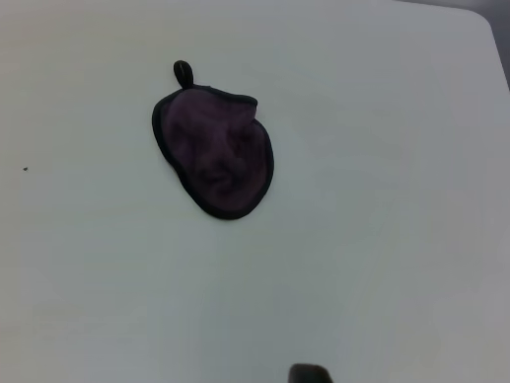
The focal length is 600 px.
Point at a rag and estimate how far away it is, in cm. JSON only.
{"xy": [219, 148], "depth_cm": 58.4}
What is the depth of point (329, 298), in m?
0.537
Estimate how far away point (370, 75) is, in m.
0.697
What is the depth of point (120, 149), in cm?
60.5
